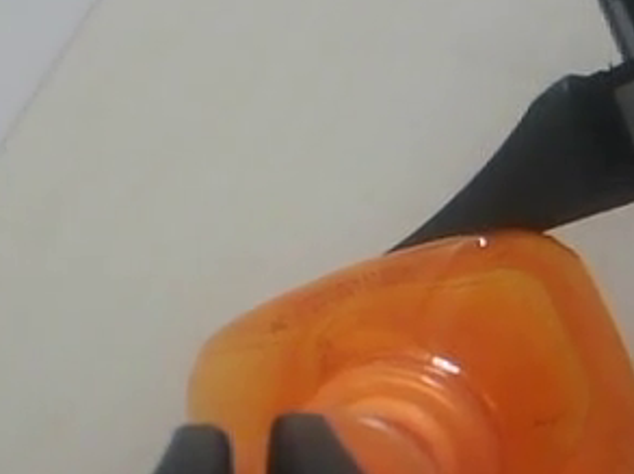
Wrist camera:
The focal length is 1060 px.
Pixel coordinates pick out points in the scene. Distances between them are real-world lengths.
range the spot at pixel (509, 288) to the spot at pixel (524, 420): 2.8 centimeters
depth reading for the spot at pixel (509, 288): 23.4 centimeters
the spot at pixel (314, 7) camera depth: 51.9 centimeters
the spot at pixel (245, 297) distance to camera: 44.9 centimeters
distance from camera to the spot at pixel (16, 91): 54.3 centimeters
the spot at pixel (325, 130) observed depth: 48.3 centimeters
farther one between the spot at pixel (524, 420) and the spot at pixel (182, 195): The spot at pixel (182, 195)
